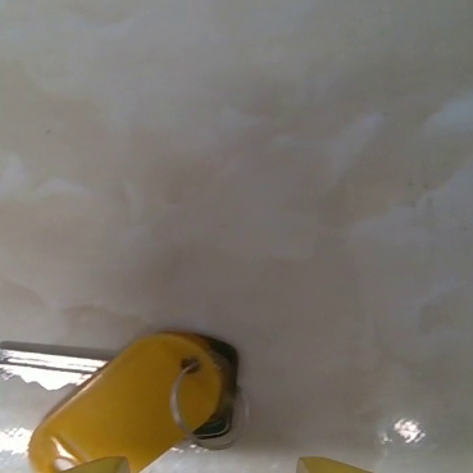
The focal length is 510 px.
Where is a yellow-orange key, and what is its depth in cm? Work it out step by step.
Pixel: (121, 417)
Edges: (96, 374), (158, 455)
Size in pixels = √((158 - 96)² + (455 - 374)²) = 102 px
True size ≈ 2.1 cm
Distance = focal length × true size / size in pixels = 510 × 2.1 / 102 = 10.5 cm
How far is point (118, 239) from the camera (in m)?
0.101
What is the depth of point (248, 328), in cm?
10.3
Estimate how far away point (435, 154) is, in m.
0.093
